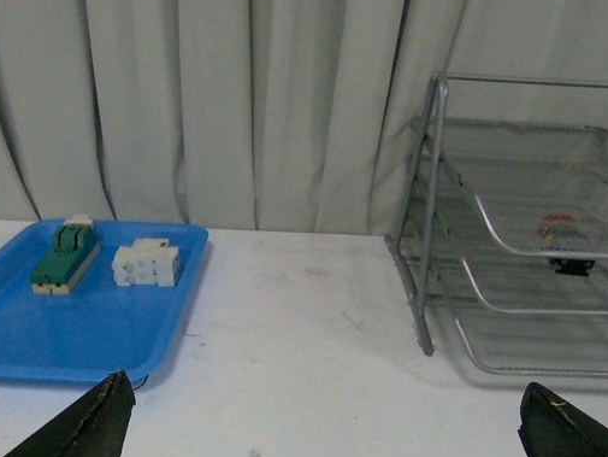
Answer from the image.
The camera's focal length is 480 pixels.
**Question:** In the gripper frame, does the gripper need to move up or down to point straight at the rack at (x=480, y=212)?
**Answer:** down

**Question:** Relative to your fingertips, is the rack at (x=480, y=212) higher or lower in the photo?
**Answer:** higher

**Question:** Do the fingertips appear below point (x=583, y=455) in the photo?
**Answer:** no

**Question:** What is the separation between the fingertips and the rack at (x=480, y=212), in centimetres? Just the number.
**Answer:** 34.3

